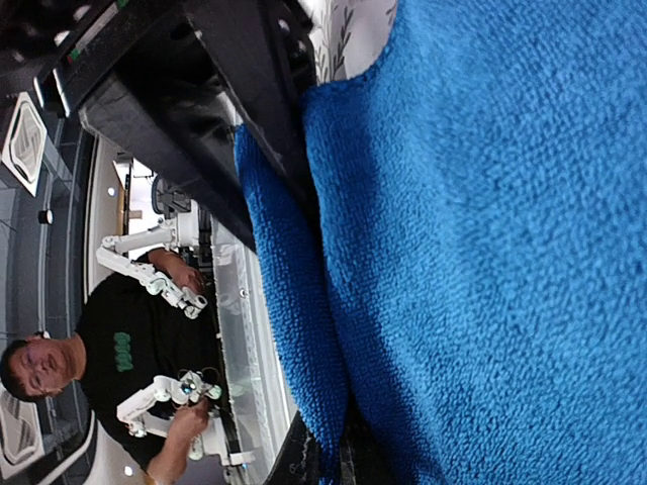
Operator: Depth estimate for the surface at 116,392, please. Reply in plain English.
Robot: Seen from the camera, the surface at 116,392 lies at a depth of 78.6 cm.
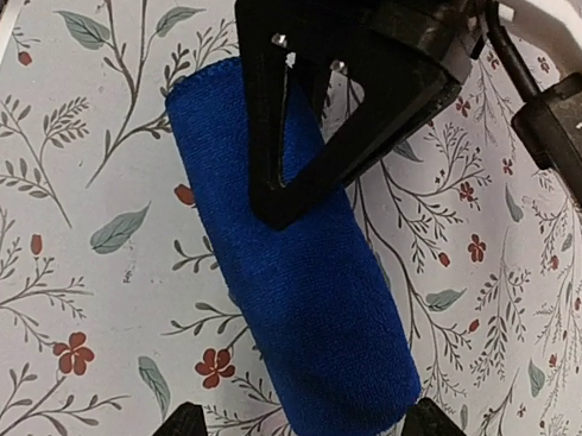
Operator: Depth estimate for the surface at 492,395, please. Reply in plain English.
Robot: Seen from the camera, the surface at 492,395 lies at a depth of 22.8 cm.
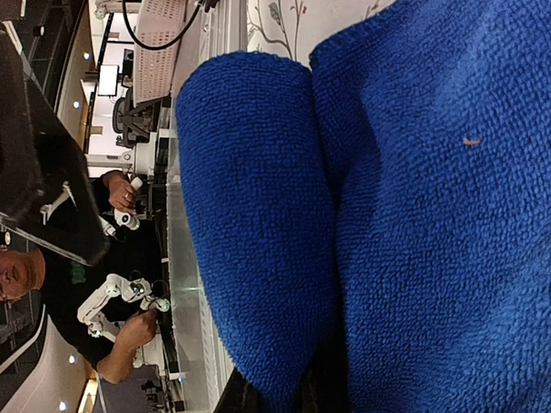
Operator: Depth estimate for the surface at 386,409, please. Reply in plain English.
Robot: Seen from the camera, the surface at 386,409 lies at a depth of 6.1 cm.
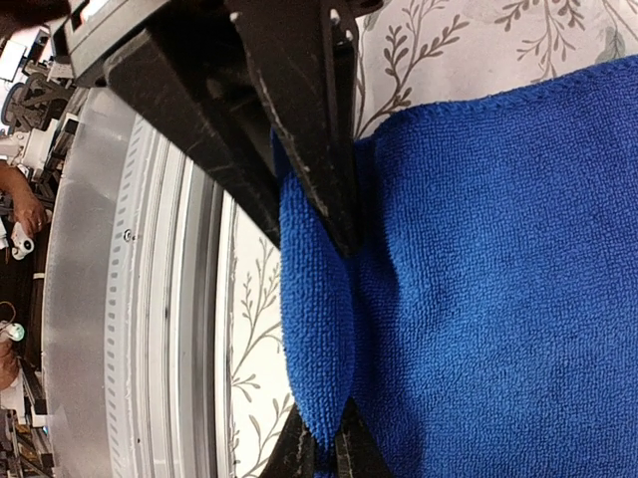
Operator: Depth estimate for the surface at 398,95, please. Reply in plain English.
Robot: Seen from the camera, the surface at 398,95 lies at a depth of 12.2 cm.
